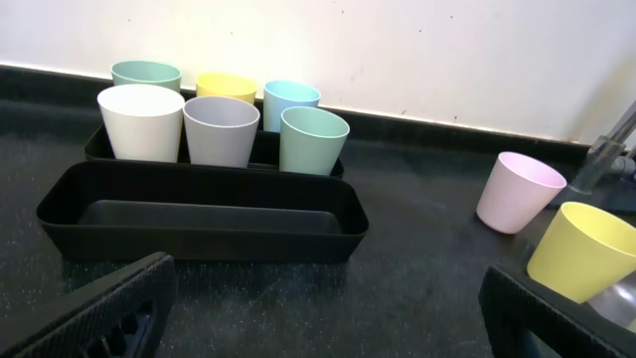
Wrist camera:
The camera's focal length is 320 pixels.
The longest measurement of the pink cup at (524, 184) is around 10.4 centimeters.
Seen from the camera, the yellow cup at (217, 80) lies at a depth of 45.0 centimeters.
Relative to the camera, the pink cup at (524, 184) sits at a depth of 37.7 centimeters.
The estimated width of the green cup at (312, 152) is 7.0 centimeters.
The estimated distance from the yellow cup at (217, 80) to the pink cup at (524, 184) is 41.6 centimeters.
